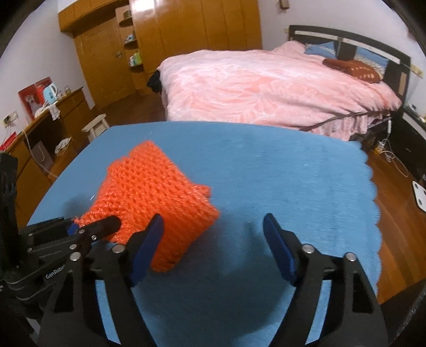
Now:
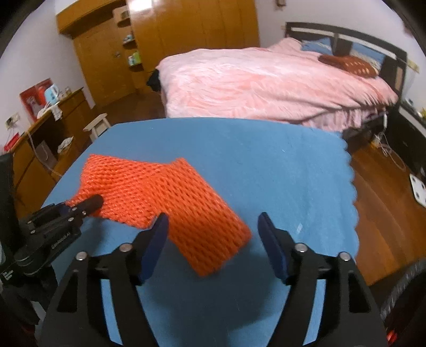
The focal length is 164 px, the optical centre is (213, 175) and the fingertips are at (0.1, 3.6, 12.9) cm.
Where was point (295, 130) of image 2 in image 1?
[312, 138]
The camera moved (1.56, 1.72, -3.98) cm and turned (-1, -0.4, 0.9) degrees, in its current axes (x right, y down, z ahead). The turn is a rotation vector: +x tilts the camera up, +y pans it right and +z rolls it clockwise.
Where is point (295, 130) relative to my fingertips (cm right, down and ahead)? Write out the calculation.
Match in image 1: (312, 138)
Lens distortion: too large to triangulate
Depth: about 26.5 cm
Right of the camera: about 14.9 cm
Down from the camera: about -8.2 cm
From the fingertips = (right, down, depth) - fingertips = (14.9, -8.2, 26.5) - (0.1, 3.6, 12.9) = (14.8, -11.8, 13.6) cm
Between the fingers? no
